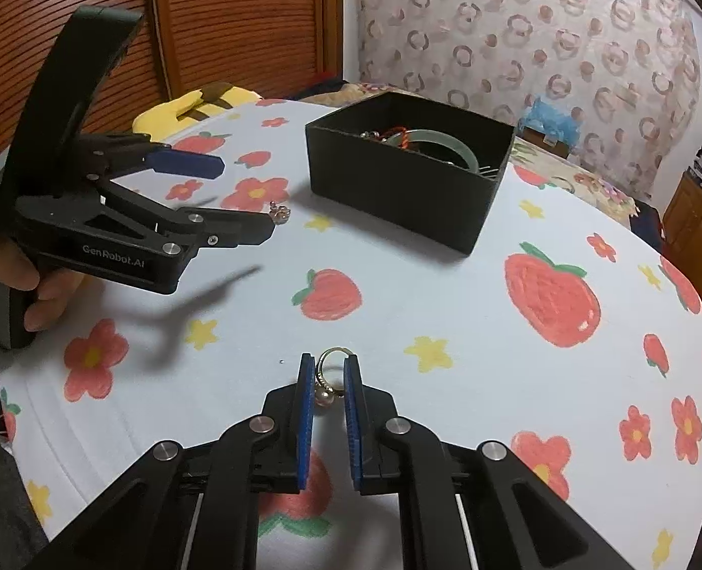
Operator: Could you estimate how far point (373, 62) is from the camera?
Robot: Depth: 185.2cm.
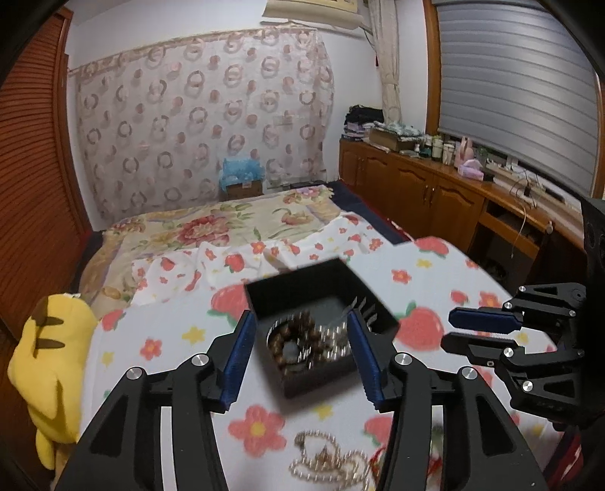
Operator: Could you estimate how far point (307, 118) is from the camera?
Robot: Depth: 183.6cm.
